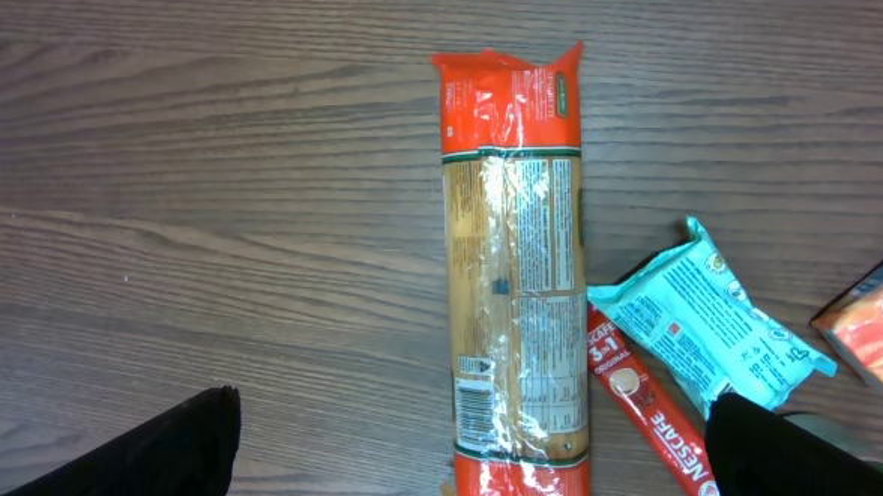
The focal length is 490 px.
Tell me the sideways offset of the teal pouch relative to the end effector.
Right: 11.5 cm
Estimate depth: the teal pouch.
Approx. 27.7 cm
